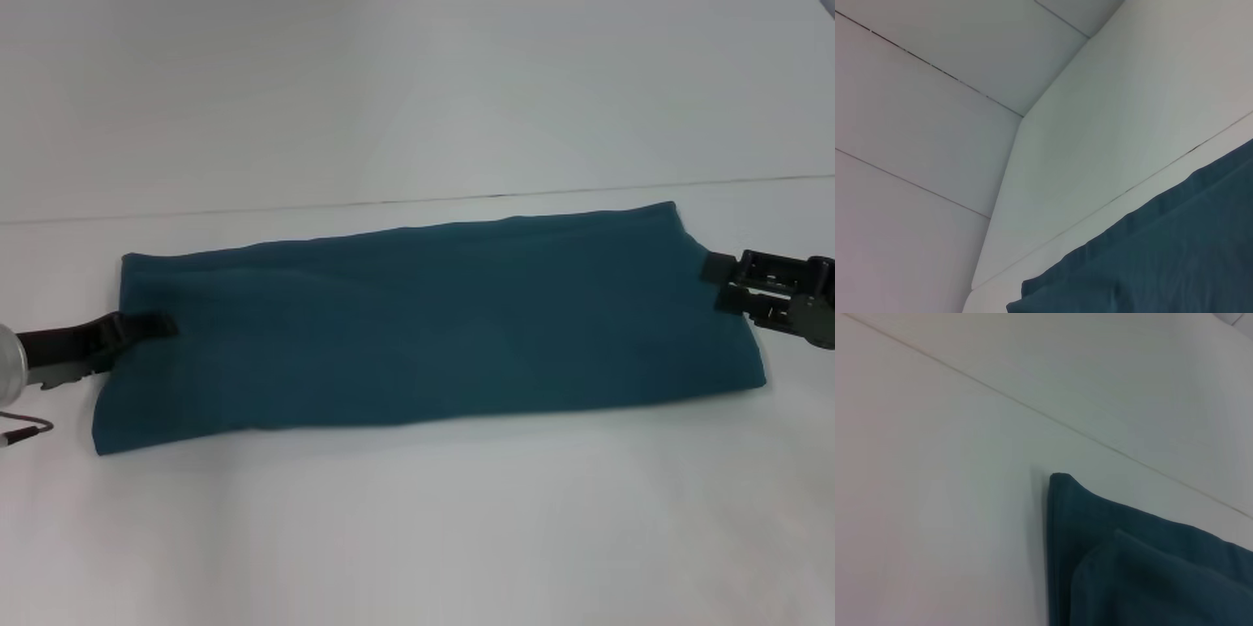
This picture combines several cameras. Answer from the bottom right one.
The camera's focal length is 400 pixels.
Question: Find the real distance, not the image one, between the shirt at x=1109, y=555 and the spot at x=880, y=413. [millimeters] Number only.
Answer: 155

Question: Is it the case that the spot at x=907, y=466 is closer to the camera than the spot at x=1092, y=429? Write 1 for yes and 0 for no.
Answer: 1

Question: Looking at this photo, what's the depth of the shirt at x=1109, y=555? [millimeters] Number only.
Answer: 237

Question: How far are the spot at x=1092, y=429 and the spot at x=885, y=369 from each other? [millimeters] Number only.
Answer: 164

